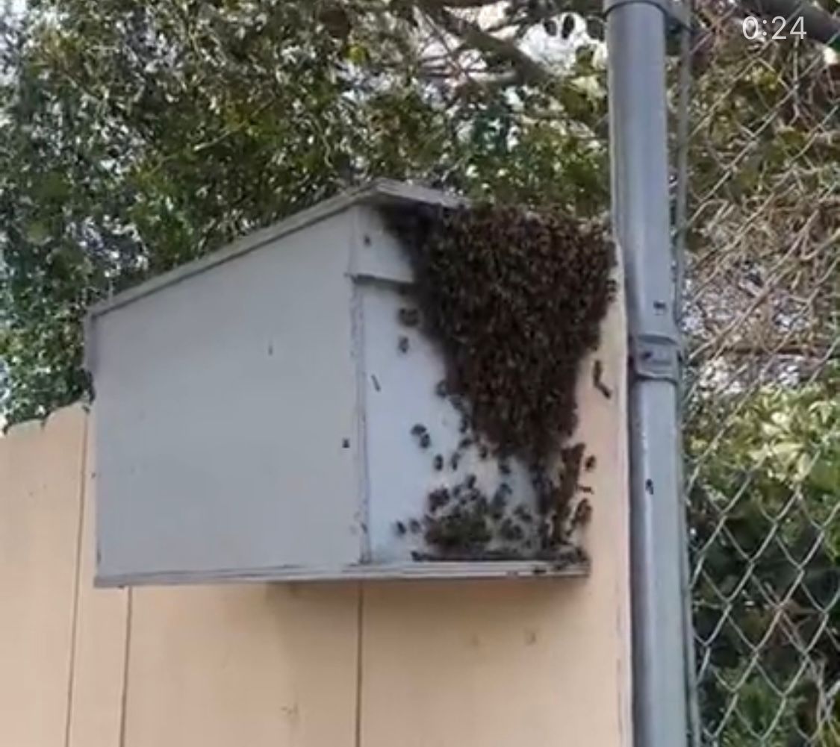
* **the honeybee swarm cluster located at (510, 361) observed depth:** 1.85 metres.
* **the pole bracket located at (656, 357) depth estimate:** 1.85 metres.
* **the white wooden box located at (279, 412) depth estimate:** 1.93 metres.
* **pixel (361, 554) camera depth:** 1.78 metres.
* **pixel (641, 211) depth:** 1.87 metres.
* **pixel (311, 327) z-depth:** 1.89 metres.
